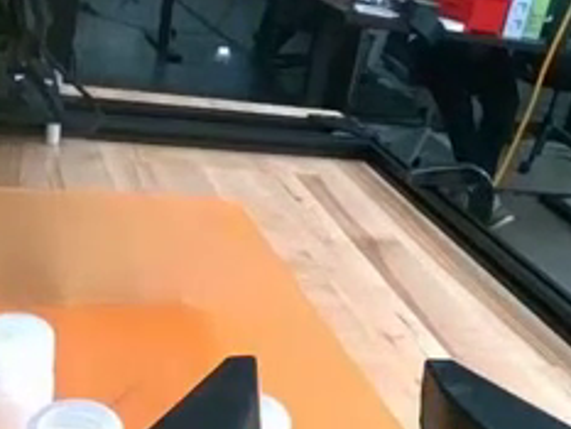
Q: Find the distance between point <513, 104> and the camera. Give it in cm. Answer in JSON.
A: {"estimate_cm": 286.7}
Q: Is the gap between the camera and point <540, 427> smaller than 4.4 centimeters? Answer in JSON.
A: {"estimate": false}
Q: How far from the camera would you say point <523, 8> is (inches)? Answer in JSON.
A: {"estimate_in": 101.6}
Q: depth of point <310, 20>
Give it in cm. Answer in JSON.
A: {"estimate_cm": 271.4}
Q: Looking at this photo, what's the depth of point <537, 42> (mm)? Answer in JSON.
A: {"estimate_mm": 2555}
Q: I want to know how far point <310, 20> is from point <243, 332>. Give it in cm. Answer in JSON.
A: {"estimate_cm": 240.1}
